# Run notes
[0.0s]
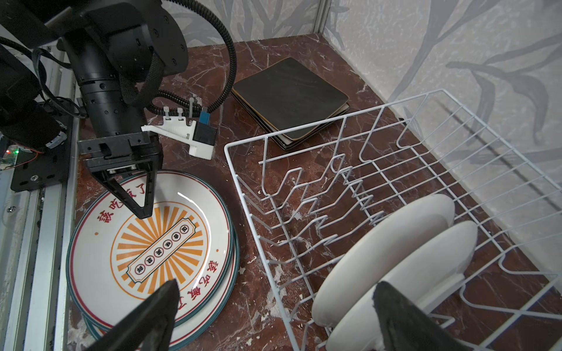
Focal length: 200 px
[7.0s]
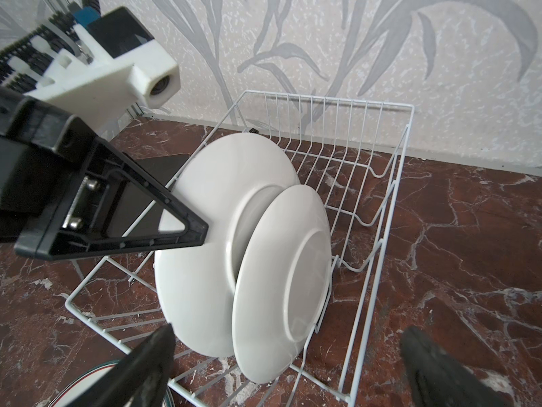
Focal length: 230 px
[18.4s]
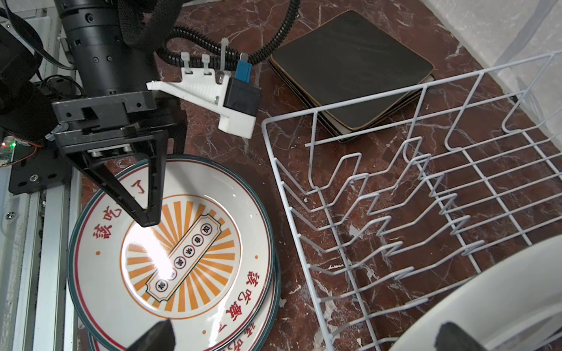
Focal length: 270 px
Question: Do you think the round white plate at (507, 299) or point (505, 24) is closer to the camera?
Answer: the round white plate at (507, 299)

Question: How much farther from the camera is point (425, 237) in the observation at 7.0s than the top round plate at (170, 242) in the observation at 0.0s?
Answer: 2.4 inches

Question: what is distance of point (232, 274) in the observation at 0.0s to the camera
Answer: 10.7 inches

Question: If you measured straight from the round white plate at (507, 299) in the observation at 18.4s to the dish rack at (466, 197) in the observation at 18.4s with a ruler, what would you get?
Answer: 9.9 inches

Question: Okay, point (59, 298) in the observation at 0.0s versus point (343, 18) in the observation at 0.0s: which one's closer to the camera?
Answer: point (59, 298) in the observation at 0.0s

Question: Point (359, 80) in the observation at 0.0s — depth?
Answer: 22.9 inches

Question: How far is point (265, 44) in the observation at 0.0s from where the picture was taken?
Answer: 24.7 inches

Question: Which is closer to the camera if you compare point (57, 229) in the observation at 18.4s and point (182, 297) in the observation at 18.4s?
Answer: point (182, 297) in the observation at 18.4s

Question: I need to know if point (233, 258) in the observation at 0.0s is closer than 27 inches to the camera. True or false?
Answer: true

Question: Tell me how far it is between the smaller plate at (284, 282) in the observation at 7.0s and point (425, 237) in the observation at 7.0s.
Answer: 11.4 inches

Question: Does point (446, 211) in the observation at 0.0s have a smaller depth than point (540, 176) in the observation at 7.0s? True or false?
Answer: true

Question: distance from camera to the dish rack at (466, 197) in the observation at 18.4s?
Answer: 14.2 inches

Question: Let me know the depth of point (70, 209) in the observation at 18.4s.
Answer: 14.8 inches

